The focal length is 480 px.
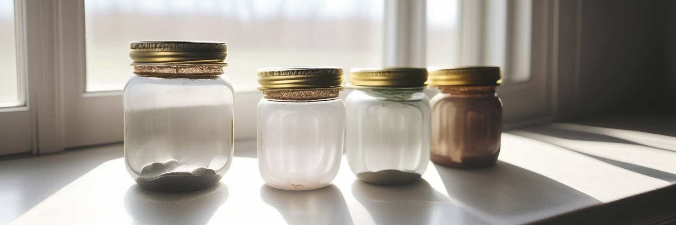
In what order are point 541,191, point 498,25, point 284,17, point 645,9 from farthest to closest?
point 645,9 → point 498,25 → point 284,17 → point 541,191

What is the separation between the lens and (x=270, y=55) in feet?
3.21

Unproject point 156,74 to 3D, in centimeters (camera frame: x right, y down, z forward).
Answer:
(-21, -4, 56)

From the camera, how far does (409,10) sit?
1126mm

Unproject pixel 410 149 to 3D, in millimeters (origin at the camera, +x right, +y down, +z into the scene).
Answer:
(97, 50, 646)

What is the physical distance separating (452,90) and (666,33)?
1320 millimetres

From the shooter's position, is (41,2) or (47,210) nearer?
(47,210)

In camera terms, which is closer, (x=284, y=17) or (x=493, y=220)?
(x=493, y=220)

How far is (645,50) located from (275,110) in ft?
5.07

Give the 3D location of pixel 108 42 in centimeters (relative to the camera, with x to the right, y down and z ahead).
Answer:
(-39, -12, 83)

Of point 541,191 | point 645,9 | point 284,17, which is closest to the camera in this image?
point 541,191

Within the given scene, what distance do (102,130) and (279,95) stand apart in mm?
440

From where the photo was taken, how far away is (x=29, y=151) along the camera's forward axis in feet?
2.62

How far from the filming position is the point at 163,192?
595mm

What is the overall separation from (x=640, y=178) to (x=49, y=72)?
0.93 m

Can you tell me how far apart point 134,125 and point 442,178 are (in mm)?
425

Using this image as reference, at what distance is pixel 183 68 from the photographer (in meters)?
0.57

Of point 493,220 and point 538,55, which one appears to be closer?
point 493,220

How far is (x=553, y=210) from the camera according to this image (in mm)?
561

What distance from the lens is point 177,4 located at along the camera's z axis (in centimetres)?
87

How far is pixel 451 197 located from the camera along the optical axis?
61 centimetres

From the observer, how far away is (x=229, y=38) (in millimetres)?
922

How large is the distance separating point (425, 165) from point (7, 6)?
68 centimetres
